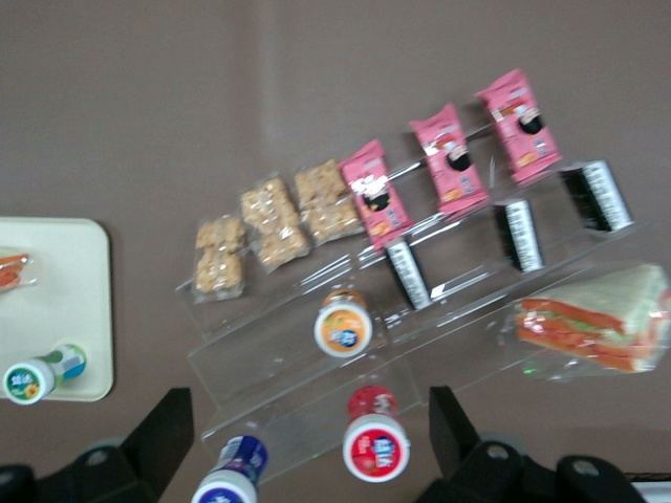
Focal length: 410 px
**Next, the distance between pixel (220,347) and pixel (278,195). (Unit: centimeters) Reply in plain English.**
It comes to 23.7 cm.

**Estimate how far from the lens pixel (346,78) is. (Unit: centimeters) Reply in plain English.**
I'd estimate 54.0 cm.

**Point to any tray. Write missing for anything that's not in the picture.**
(52,293)

